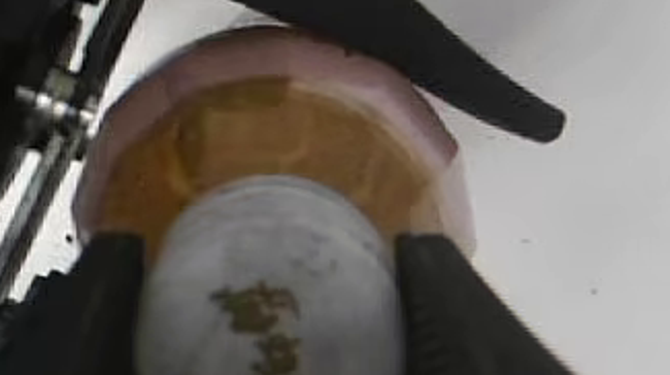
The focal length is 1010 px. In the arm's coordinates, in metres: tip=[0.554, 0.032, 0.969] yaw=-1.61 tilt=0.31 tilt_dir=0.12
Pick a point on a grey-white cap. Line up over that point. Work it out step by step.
Grey-white cap: pixel (273, 357)
Spot straight below the gripper: (273, 314)
Offset right in the picture: about 0.000 m
Offset up in the picture: about 0.003 m
Picture right, in the arm's axes = (cos(yaw), sin(yaw)) = (cos(-1.61), sin(-1.61)) = (-0.039, -0.999)
Picture up, in the arm's axes = (-sin(yaw), cos(yaw)) = (0.999, -0.039)
Move = offset right * picture right + offset up * picture up = 0.000 * (-0.039, -0.999) + 0.003 * (0.999, -0.039) = (0.003, 0.000) m
Goal = tip + move = (0.554, 0.032) + (0.003, 0.000) = (0.557, 0.032) m
Distance to move = sqrt(0.003^2 + 0.000^2) = 0.003 m
Lined up before moving (within 0.02 m)? 0.003 < 0.02, so yes
